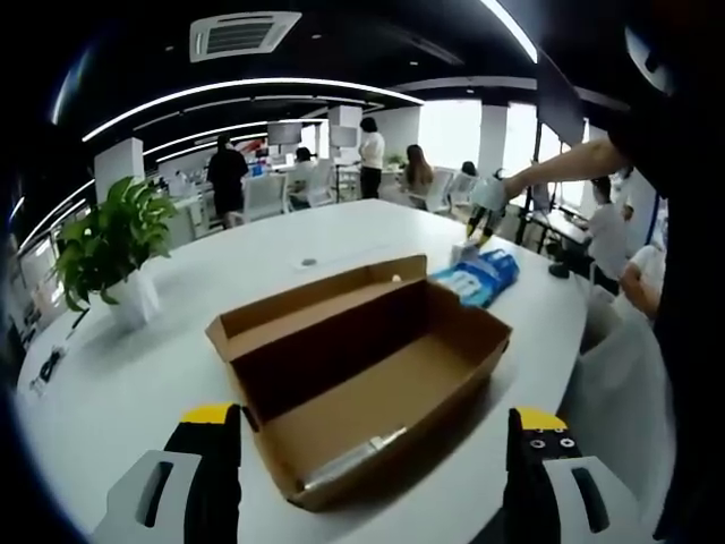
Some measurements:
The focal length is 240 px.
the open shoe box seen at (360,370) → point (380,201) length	43.7 inches
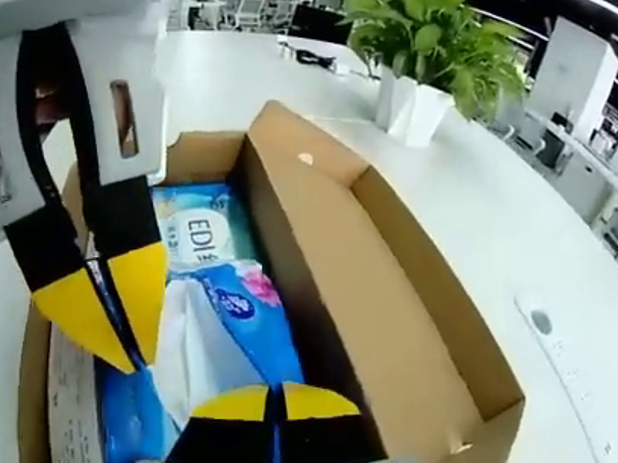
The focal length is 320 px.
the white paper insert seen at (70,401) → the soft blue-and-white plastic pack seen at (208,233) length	6.9 inches
